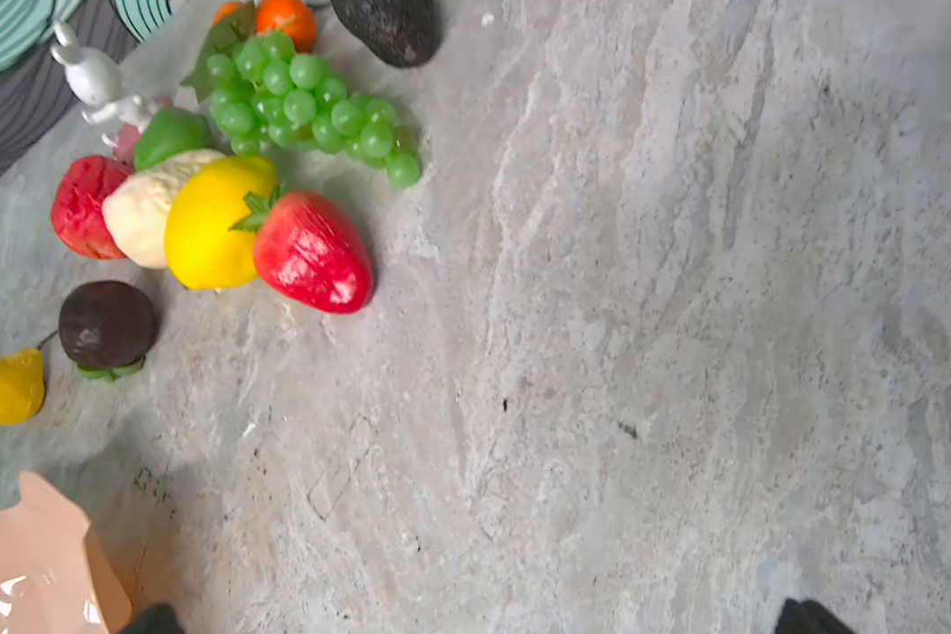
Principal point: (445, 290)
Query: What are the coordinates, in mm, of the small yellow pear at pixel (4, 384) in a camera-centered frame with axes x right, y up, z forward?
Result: (-386, -70, 489)
